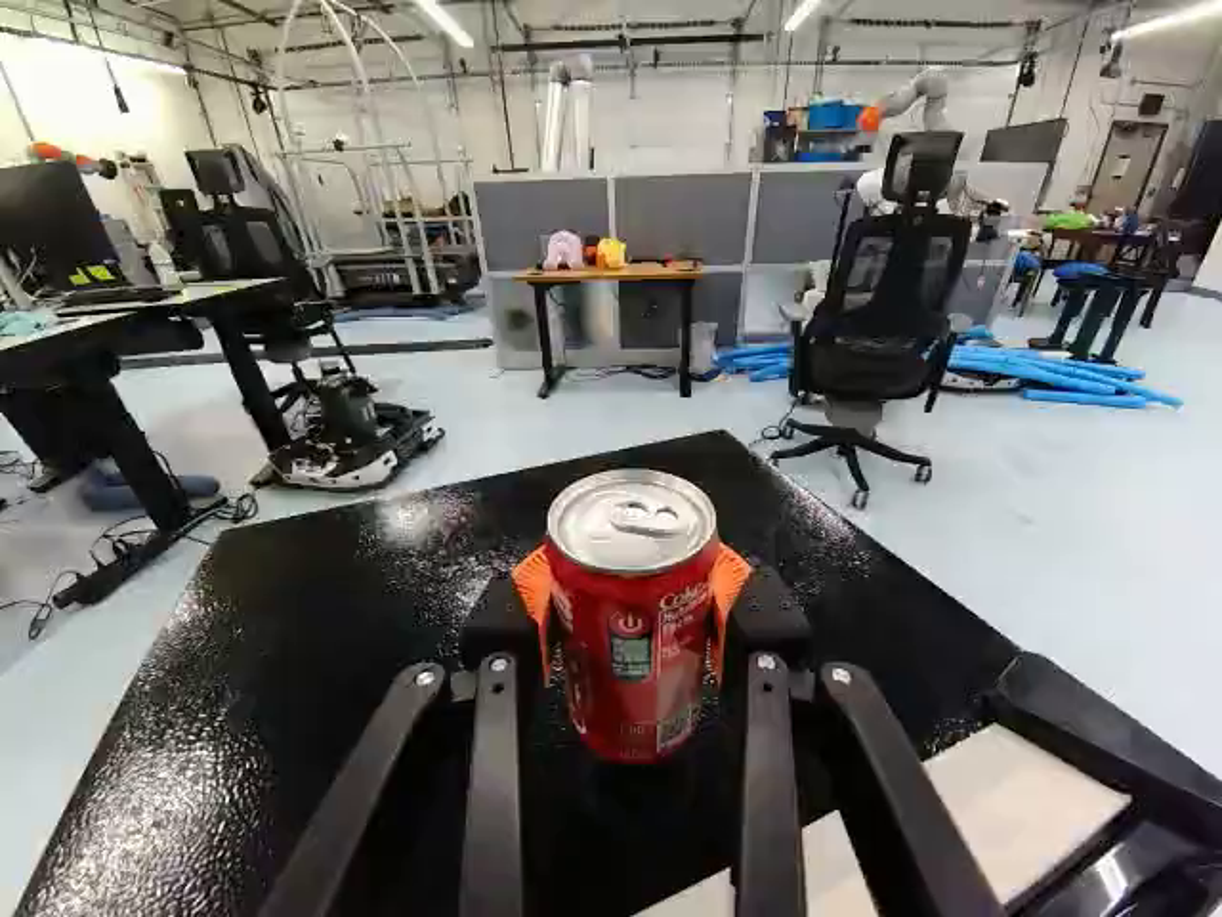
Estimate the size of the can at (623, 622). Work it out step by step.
True size: about 11.7 cm
Endpoints: (609, 758), (640, 469)
Size in pixels = sqrt((640 - 609)^2 + (758 - 469)^2) = 291 px
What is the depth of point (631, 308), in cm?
302.2
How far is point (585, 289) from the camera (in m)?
3.00
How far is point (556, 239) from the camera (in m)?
2.50
